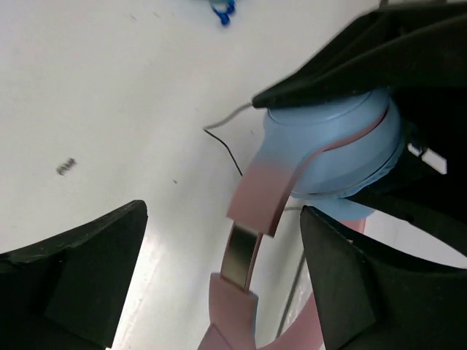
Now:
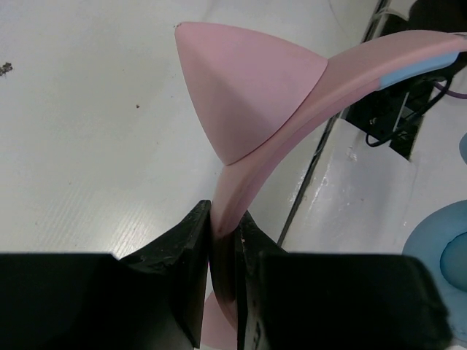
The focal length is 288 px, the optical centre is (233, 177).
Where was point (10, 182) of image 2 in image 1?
hidden
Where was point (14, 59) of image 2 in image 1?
[76, 155]
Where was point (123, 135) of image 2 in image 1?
[167, 207]
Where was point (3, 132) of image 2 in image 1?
[74, 216]
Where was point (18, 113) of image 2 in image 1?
[84, 199]
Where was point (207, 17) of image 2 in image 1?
[223, 98]
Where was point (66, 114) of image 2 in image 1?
[120, 195]
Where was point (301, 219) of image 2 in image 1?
hidden
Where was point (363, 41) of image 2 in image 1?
hidden
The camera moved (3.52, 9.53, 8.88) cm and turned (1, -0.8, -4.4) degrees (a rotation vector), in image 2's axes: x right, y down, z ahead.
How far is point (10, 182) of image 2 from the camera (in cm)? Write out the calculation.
In image 1: hidden, so can't triangulate
Estimated depth ≈ 31.3 cm
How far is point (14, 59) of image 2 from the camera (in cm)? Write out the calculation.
In image 1: (76, 155)
Lens distortion: small
With the camera's turn undone = (76, 155) rotated by (-1, 0.8, 4.4) degrees = (83, 148)
Parallax in y = 148 - 59 = 89 px
Pixels from centre = 148 - 177 = -29 px
Depth = (focal length * move down - pixels from centre * move ahead) / parallax = (288 * 9.53 - (-29) * 8.88) / 89 = (2744.64 - (-257.52)) / 89 = 3002.16 / 89 = 33.7 cm
